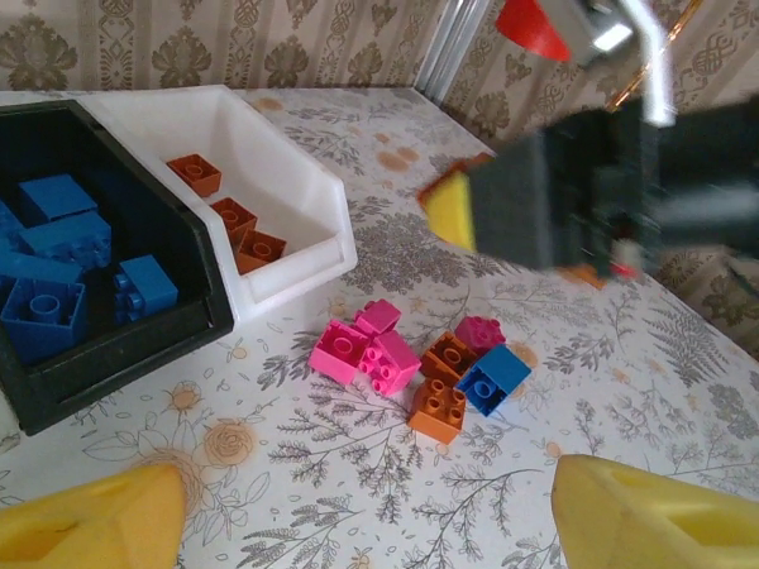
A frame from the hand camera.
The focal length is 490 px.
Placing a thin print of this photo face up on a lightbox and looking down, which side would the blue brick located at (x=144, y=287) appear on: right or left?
Left.

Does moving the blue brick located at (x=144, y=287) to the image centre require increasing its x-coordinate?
Yes.

